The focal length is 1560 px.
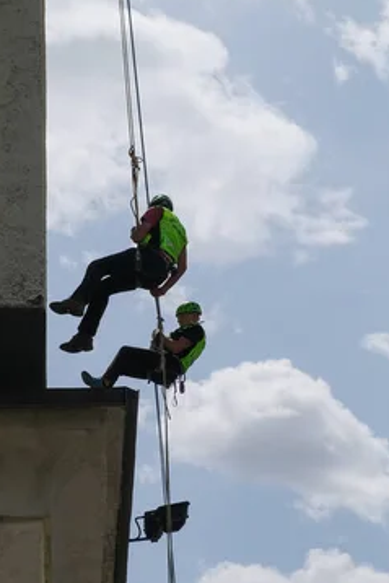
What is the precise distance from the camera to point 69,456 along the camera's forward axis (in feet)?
24.7

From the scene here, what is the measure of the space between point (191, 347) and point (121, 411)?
468 cm

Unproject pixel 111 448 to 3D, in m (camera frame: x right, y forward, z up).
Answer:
(-0.41, 7.64, -0.77)

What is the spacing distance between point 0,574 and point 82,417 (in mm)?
846

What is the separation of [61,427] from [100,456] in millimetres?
247

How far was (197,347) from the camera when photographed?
12.2 m

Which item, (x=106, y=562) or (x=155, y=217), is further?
(x=155, y=217)

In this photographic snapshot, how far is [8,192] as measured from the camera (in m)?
8.13

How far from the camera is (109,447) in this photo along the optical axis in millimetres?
7632

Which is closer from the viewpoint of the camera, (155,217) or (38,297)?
(38,297)

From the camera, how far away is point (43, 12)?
8.58 m

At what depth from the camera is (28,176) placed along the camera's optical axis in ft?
26.9

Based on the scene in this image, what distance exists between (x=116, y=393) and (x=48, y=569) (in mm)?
906

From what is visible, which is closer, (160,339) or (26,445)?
(26,445)

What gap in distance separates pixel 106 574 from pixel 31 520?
3.61ft

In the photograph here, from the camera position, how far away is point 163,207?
1164 cm

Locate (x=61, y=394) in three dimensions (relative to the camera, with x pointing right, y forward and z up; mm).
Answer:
(-638, 7444, -494)

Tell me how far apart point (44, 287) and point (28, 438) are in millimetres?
883

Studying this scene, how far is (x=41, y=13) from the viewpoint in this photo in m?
8.57

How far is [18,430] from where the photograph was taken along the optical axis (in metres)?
7.48

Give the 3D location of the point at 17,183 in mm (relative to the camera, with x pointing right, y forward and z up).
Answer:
(-931, 8163, 568)
